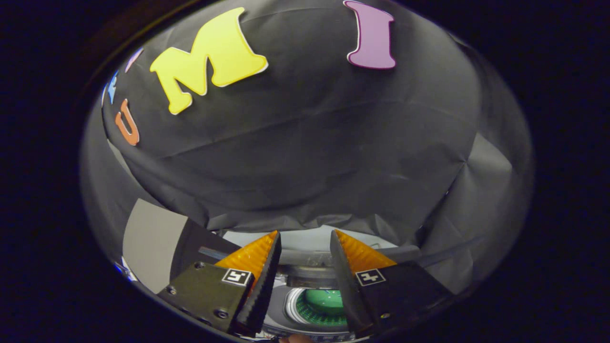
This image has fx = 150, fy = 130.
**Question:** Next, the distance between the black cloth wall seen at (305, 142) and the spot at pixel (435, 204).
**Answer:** 0.599m

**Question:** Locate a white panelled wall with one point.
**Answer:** no white panelled wall in view

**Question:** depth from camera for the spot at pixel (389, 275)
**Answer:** 0.061m

